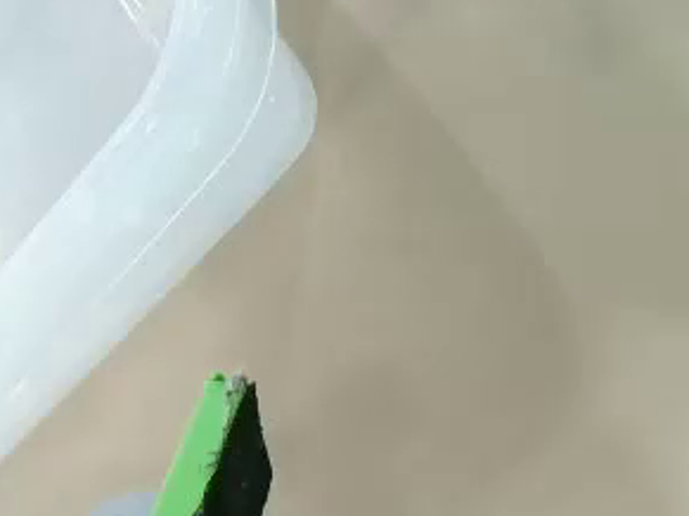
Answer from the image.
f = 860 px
Which has the lower depth value, point [642, 396] or point [204, 55]?
point [204, 55]
distance from camera to point [81, 514]? (Unit: centimetres) Roughly is fine.
28
From the camera, how far is point [346, 259]? (Unit: centimetres) Roughly is fine.
25
Could you estimate how far point [427, 304] is from the camera? (Unit: centimetres) Roughly is fine.
25
Please tell me the depth of point [95, 183] as seen from the camera. (Unit: centimetres) Roughly is fine.
15
